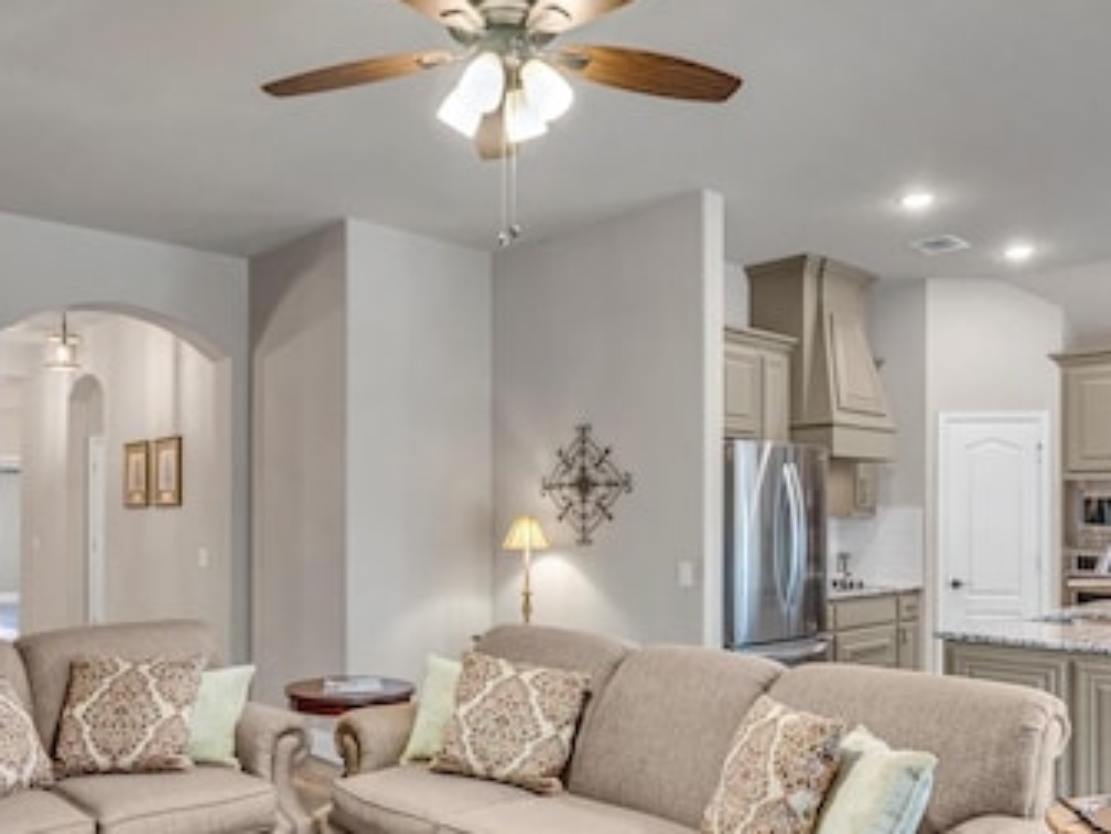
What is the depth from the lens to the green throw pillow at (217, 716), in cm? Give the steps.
Edge pixels: (228, 665), (209, 765)
Physical size across the line of sight ≈ 36.2 cm
Apparent size = √((228 − 209)² + (765 − 665)²) = 102 px
Focal length ≈ 1030 px
Depth = focal length × physical size / apparent size = 1030 × 36.2 / 102 = 365.5 cm
